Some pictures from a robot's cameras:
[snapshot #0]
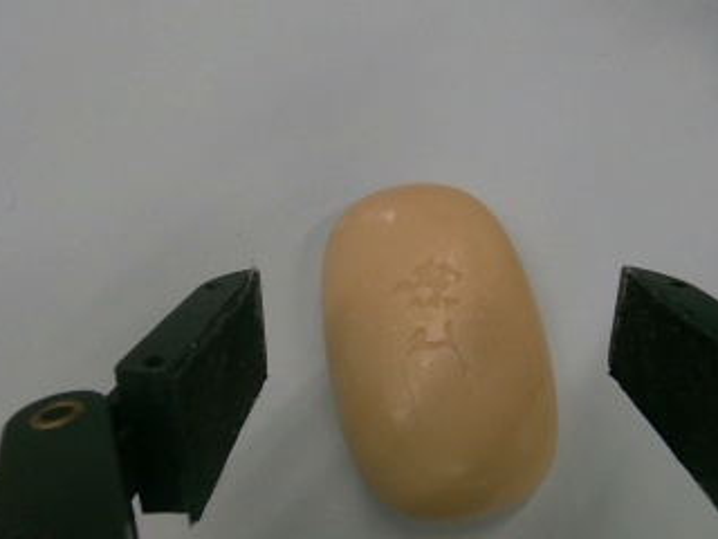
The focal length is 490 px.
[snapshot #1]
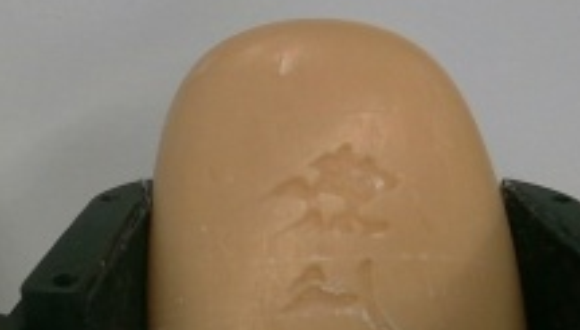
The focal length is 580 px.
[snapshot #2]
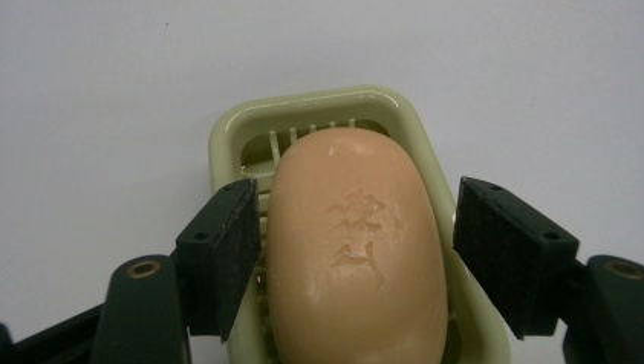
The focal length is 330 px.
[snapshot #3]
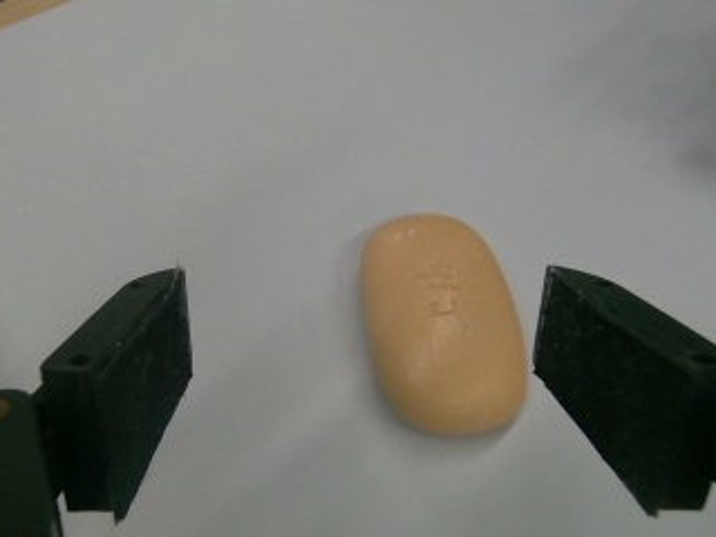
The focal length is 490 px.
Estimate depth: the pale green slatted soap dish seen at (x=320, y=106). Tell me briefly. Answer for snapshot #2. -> About 13.6cm.
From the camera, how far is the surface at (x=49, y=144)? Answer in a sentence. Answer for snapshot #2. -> Its depth is about 15.5cm.
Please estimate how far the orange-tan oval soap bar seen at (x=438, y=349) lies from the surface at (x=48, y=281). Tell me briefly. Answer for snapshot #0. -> Estimated: 12.8cm.
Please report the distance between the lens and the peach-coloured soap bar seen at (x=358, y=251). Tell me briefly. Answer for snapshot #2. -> Looks like 7.3cm.
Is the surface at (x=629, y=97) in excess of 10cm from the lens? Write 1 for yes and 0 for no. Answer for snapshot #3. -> 1
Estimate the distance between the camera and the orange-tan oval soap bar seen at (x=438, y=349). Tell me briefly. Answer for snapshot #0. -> About 12.0cm.
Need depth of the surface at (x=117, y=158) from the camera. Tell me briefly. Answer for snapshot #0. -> 18.1cm, roughly.
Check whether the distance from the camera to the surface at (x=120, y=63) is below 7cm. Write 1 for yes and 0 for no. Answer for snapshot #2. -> 0
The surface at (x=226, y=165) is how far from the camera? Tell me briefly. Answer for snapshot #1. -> Roughly 8.3cm.
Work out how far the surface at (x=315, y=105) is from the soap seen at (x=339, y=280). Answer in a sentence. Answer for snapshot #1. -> The distance is about 2.6cm.
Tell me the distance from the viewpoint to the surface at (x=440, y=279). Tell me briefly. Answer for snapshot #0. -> 12.9cm from the camera.
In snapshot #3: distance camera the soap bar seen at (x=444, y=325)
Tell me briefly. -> Maybe 17.7cm.
